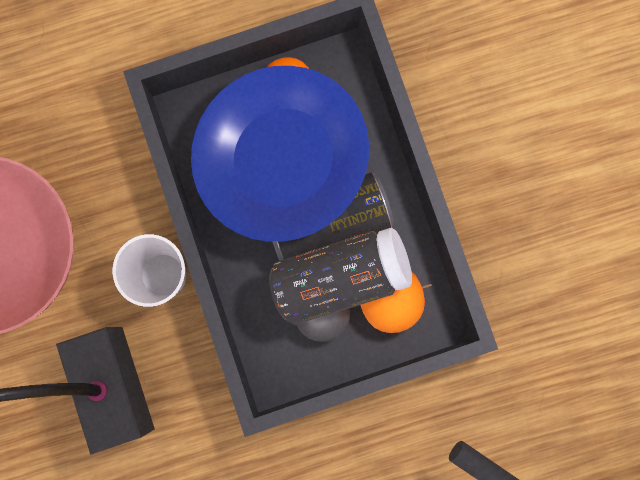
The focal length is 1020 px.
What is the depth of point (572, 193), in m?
1.076
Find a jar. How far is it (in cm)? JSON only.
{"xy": [340, 276], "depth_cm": 94.2}
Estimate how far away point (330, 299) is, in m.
0.951
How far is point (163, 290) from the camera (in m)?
1.064
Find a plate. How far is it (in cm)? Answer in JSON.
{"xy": [280, 153], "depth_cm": 101.4}
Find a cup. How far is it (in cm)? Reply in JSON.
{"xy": [149, 270], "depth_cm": 106.6}
